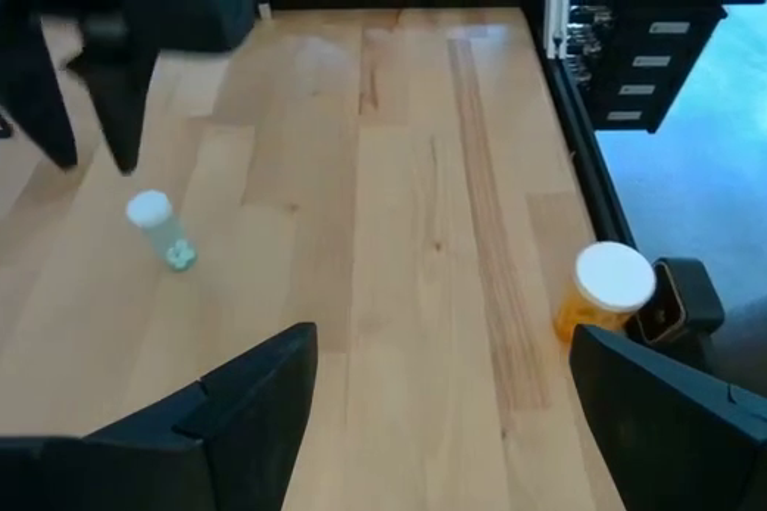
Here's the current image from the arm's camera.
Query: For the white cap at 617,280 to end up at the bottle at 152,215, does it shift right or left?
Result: left
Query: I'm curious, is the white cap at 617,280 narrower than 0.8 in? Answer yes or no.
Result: no
